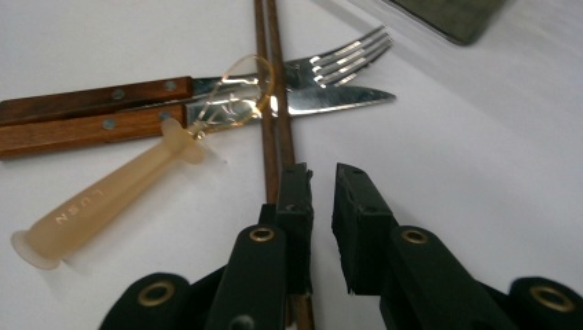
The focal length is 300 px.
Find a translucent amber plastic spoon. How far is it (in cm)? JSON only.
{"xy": [68, 227], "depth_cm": 11.8}
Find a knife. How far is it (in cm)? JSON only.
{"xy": [30, 136], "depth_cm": 14.1}
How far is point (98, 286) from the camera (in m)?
0.127
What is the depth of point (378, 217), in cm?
7.0
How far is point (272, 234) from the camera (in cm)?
6.7
